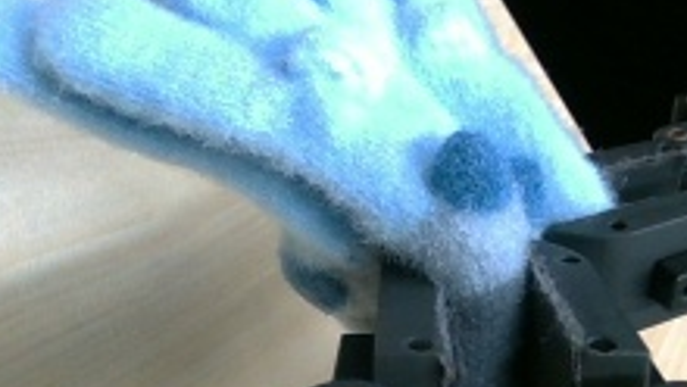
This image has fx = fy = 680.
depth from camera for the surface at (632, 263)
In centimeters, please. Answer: Roughly 9.8 centimeters from the viewpoint.
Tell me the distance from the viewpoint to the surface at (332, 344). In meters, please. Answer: About 0.221 meters.
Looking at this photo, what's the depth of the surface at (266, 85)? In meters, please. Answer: The camera is 0.089 meters from the surface at (266, 85).
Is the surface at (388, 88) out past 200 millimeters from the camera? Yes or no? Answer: No
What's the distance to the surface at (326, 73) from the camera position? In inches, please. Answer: It's about 3.6 inches away.
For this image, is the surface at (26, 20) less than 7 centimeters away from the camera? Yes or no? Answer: No
